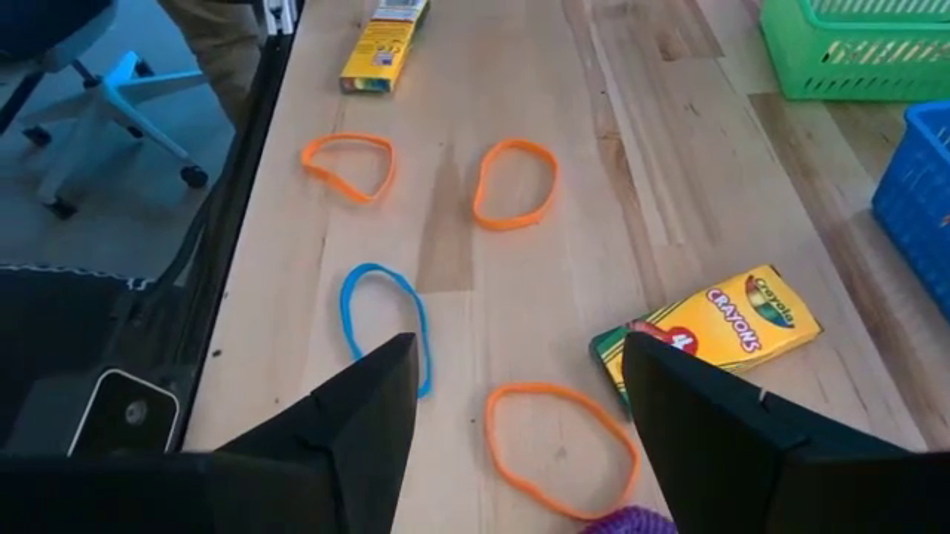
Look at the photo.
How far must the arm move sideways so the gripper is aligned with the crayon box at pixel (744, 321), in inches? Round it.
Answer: 4 inches right
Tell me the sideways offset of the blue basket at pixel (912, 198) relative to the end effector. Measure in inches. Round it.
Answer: 7 inches right
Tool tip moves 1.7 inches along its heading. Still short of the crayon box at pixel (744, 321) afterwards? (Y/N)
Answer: Y
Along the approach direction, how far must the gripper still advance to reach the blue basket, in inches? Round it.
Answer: about 5 inches
